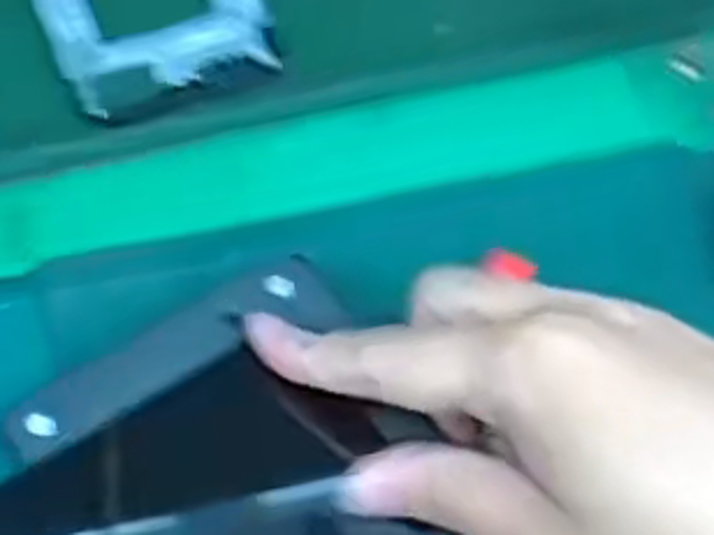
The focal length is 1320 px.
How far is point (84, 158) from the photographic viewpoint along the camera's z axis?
436 millimetres

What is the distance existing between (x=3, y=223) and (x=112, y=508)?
0.295m

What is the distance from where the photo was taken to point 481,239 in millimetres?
431

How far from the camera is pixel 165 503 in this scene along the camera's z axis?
0.682 m

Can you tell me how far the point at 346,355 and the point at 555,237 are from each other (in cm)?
10.7

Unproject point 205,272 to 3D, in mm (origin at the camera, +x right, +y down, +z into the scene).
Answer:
(-46, 1, 403)

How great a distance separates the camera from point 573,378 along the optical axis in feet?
1.069

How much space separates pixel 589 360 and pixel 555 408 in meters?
0.014

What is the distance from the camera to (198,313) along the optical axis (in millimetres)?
395

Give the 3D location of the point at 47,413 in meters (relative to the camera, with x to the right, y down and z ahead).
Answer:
(-0.089, 0.043, 0.375)

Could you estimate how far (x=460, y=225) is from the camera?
0.433m

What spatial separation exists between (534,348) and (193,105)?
0.176 meters

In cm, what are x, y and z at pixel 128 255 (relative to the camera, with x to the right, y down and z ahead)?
(-7.1, -0.4, 40.7)

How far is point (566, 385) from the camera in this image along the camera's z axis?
326 millimetres

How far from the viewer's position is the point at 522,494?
336 millimetres

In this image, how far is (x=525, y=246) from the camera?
1.441 ft
